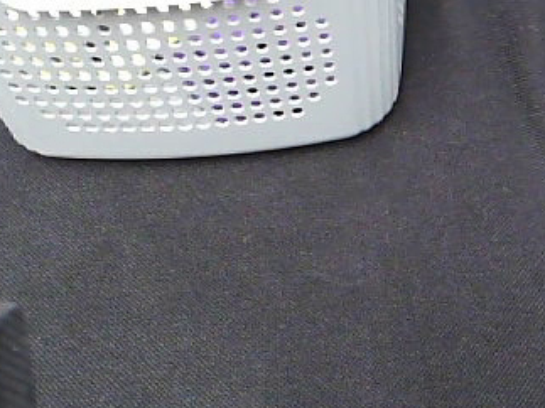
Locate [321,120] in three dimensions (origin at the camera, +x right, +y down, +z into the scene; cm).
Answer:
(2.4, -4.1, 41.0)

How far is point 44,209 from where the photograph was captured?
440mm

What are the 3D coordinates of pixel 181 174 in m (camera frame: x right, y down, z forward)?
(-0.047, -0.016, 0.439)

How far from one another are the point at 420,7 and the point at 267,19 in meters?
0.16

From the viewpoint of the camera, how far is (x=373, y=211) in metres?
0.40

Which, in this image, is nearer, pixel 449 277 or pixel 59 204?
pixel 449 277

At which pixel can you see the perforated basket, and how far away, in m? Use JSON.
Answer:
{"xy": [181, 26], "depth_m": 0.356}

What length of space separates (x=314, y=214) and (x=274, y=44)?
8.9cm

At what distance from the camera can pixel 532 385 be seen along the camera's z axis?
34.0cm

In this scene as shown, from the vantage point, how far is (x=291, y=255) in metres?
0.40

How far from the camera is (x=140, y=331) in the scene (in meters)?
0.39

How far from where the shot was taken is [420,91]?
441mm

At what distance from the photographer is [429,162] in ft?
1.36

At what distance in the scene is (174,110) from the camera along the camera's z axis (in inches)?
15.96

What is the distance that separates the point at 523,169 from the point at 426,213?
54 millimetres

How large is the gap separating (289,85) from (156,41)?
64 mm

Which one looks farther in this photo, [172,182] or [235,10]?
[172,182]
